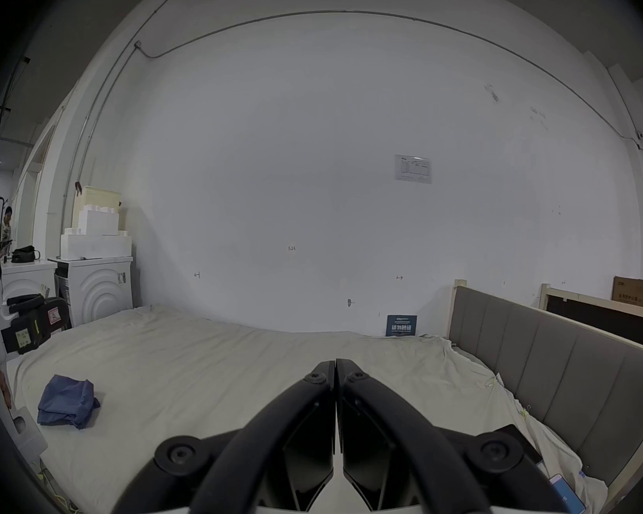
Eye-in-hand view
How much distance separates the camera from point x=343, y=289? Measure in m. No need to be exact. Around 1.21 m.
How far is point x=294, y=150 from where the picture was taken? Measure in m. No need to be exact. Around 1.23 m.
is the camera less than 1.8 m away from point x=295, y=342
Answer yes or no. Yes.
What's the distance to point x=370, y=203 from the camera position? Measure in m. No need to be exact. Around 1.18 m.
Along the viewing direction, how far away is point x=198, y=413? Measure in m. No need to be exact. Around 0.44 m.
Point x=422, y=303 to point x=295, y=342, how far? Measure in m. No need to be exact. Around 0.73 m.
How far from the camera would you say point x=226, y=133 is? Measure in m. No need to be exact. Around 1.28 m.
Could you work out the distance between point x=370, y=203 and point x=343, y=289? Measure in m. No need to be exact. Around 0.50 m.
